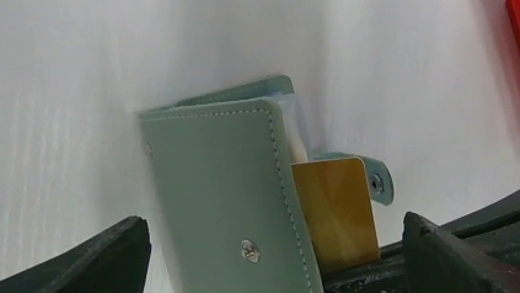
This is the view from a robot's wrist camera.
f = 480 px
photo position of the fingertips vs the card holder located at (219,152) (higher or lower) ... lower
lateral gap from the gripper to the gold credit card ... 0.7 inches right
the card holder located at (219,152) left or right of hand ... left
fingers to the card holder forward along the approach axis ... 1.3 inches
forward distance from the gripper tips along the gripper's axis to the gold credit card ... 0.5 inches
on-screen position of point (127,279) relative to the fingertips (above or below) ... below
